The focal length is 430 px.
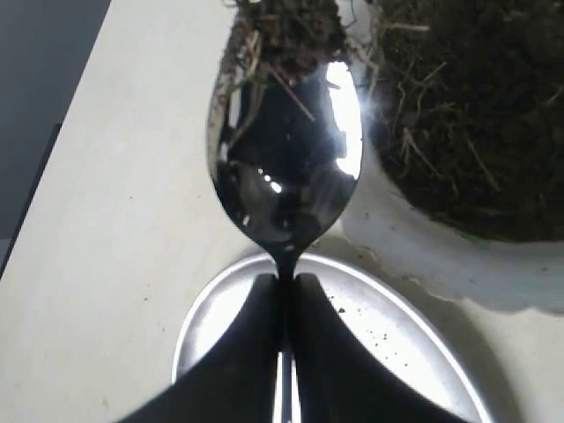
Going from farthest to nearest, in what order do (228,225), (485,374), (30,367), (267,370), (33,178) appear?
(33,178) > (30,367) > (228,225) > (485,374) > (267,370)

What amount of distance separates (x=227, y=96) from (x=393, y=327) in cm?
15.1

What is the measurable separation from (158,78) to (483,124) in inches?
9.59

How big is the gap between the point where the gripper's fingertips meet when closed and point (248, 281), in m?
0.135

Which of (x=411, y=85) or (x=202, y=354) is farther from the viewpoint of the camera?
(x=202, y=354)

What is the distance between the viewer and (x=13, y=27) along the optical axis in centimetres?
60.2

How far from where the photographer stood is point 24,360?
0.435m

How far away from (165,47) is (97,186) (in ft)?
0.426

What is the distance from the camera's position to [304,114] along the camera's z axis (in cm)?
10.1

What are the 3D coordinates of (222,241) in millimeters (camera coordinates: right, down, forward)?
(-37, 32, 279)

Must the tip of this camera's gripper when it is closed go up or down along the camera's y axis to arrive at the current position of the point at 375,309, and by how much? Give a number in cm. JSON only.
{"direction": "down", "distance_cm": 2.5}

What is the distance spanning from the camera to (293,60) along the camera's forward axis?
0.098 metres

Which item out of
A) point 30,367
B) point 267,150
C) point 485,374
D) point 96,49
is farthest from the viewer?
point 30,367

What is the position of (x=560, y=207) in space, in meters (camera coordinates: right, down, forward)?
(0.077, 0.004, 0.120)

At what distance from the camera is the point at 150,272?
12.63 inches

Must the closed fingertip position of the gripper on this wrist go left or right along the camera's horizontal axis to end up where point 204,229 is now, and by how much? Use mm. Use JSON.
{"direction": "left", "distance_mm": 52}

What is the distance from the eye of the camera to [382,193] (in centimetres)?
13.9

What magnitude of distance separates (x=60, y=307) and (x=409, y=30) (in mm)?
380

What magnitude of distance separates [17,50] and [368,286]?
0.645 metres

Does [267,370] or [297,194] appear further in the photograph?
[297,194]

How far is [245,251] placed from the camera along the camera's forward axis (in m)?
0.268

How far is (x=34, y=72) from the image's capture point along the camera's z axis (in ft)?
2.199

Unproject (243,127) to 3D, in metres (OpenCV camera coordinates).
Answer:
(-0.009, -0.015, 0.103)

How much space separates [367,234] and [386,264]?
0.035 feet

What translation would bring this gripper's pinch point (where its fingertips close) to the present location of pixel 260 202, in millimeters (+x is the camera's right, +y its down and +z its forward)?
(-7, -29, -14)

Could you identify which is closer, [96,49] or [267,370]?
[267,370]

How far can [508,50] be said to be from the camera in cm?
13.0
